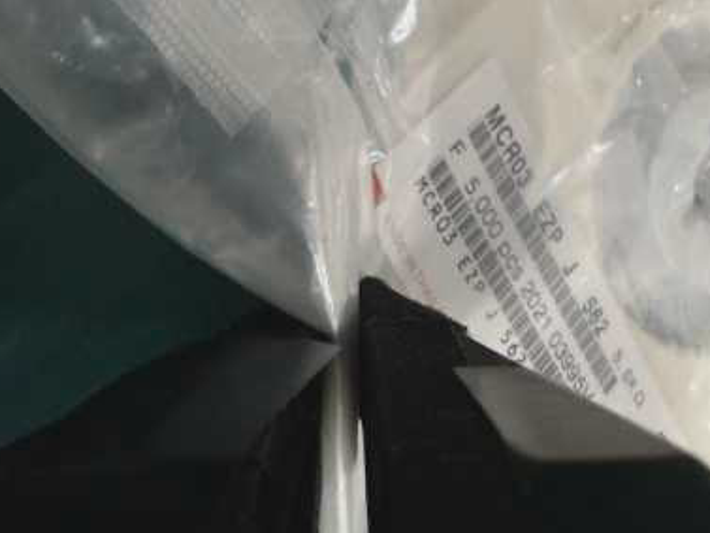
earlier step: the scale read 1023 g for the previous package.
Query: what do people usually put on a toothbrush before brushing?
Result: toothpaste
Query: What depth does the camera see the point at (115,279) at (mm)?
Result: 133 mm
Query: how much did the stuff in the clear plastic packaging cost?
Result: i can't tell the cost from the photo.
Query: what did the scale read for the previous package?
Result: it read 1023 g.
Query: Guess how far the point at (2,262) is from the lens. Give it in mm.
Result: 126 mm
Query: Give the 3D distance separating the bag near (164,63) and the point at (2,262). Give it in mm.
Result: 32 mm
Query: Depth estimate for the bag near (164,63), please. Give it in mm.
Result: 142 mm
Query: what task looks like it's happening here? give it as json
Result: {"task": "gripping a clear plastic bag"}
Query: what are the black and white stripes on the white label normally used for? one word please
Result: scanning
